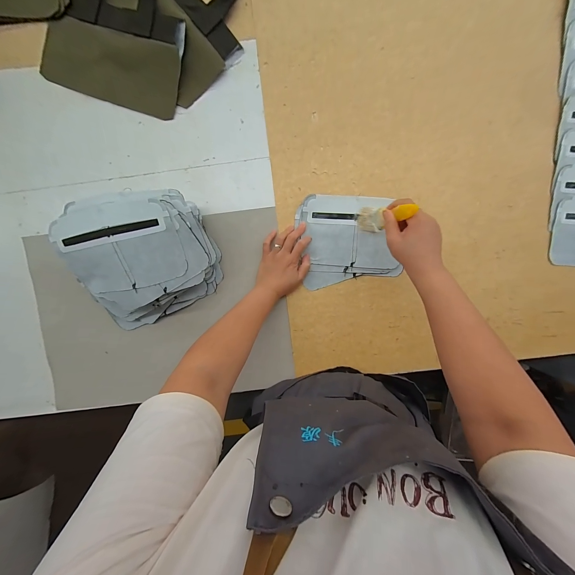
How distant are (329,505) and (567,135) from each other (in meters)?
0.691

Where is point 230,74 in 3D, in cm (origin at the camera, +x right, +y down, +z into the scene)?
(-10.3, -38.5, 44.2)

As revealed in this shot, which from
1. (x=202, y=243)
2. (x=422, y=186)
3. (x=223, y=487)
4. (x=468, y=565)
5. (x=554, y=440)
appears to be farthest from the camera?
(x=422, y=186)

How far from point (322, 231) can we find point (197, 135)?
0.290m

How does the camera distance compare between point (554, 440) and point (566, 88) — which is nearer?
point (554, 440)

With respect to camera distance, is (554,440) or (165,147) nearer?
(554,440)

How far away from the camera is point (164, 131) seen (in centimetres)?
45.3

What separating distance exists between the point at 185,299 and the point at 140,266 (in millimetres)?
103

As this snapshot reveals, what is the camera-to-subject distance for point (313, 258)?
479 mm

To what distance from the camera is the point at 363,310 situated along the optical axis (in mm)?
490

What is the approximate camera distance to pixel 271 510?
6.15 inches

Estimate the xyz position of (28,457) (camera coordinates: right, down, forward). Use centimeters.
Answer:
(-66.4, 43.6, 62.5)

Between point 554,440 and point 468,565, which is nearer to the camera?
point 468,565

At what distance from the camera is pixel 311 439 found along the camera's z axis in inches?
8.22

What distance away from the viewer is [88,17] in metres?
0.413

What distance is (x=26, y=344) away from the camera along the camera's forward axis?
29.01 inches

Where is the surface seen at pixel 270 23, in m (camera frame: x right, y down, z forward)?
(-0.029, -0.461, 0.426)

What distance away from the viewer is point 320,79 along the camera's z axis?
0.443 metres

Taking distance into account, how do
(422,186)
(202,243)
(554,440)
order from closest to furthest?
(554,440), (202,243), (422,186)

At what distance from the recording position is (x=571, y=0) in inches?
16.05

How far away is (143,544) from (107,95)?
62.0 centimetres

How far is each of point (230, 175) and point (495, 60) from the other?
0.510 m

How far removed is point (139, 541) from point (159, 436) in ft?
0.248
